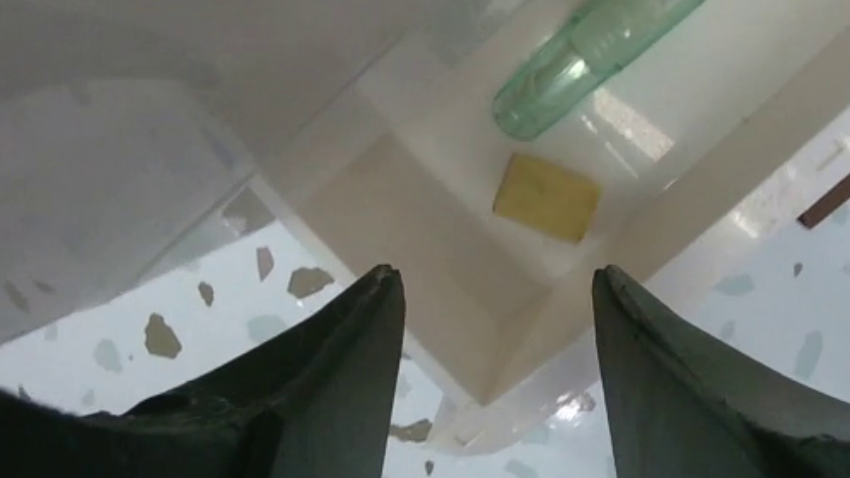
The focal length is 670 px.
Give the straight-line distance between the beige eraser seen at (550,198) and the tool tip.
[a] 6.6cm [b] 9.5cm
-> [b] 9.5cm
